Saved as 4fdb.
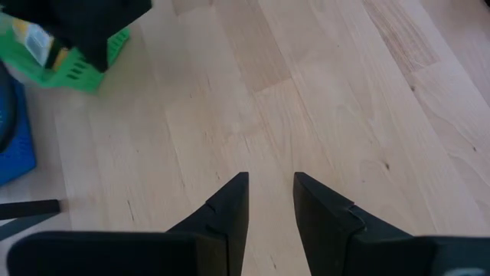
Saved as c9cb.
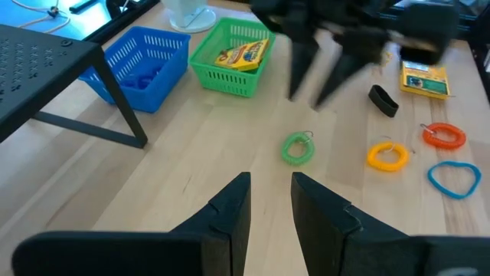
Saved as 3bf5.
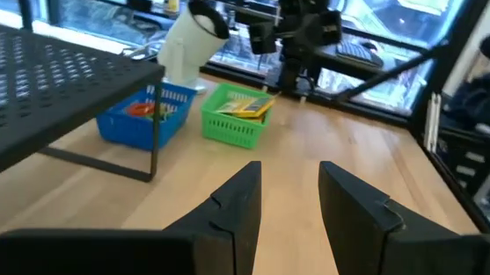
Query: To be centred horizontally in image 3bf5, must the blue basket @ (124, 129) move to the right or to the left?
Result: Right.
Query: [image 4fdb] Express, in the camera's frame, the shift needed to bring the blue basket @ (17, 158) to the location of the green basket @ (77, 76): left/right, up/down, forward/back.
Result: 0.066 meters right, then 0.091 meters up, then 0.001 meters forward.
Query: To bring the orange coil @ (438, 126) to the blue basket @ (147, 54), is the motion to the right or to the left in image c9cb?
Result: Left.
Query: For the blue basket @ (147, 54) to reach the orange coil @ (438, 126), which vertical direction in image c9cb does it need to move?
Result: Down.
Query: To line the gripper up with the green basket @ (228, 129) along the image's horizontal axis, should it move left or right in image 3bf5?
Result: Left.
